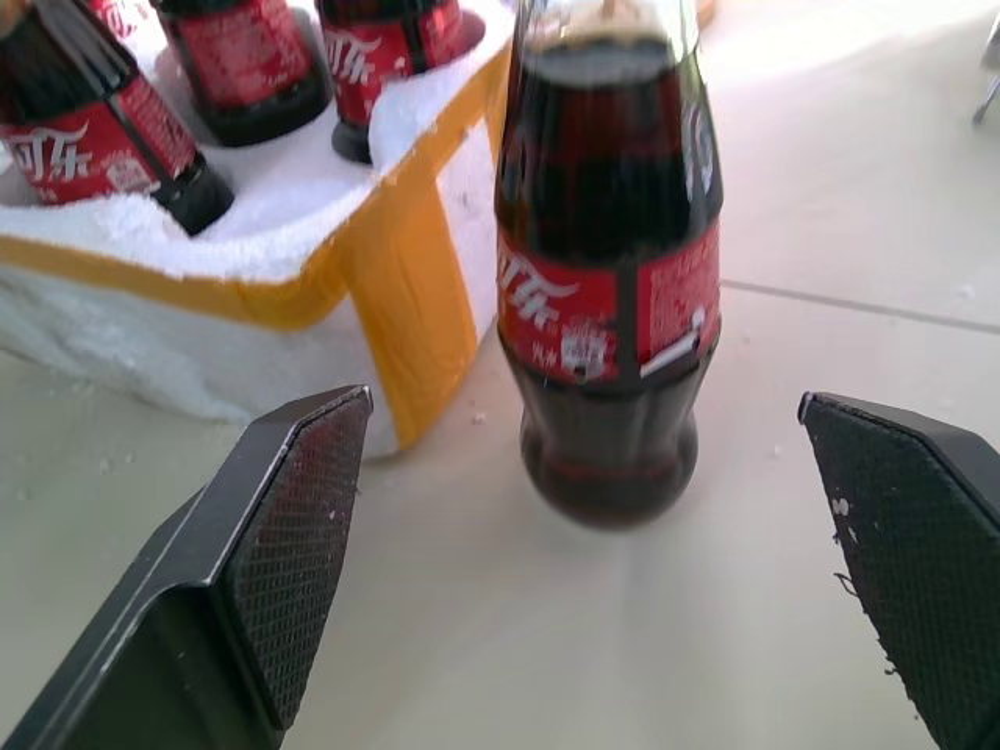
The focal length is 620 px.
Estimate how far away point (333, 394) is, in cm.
9.4
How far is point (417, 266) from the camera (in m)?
0.19
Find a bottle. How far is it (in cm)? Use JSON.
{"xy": [605, 266], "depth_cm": 12.7}
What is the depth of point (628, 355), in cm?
14.3
